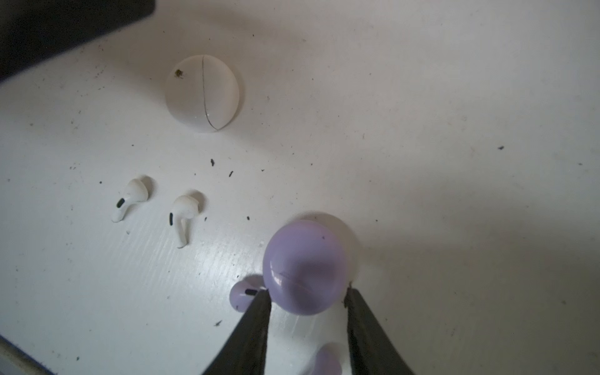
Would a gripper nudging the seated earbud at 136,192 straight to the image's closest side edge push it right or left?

left

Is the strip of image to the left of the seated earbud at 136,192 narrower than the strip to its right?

yes

